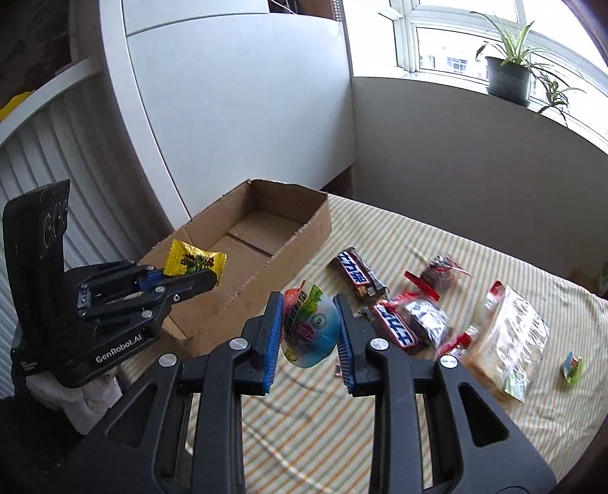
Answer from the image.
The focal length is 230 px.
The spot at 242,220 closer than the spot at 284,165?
yes
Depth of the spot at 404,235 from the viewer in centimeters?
32.3 centimeters
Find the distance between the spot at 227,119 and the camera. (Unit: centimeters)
38.8 centimeters
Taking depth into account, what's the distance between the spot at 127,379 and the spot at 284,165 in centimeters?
54.3 centimeters
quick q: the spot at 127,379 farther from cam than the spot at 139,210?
no
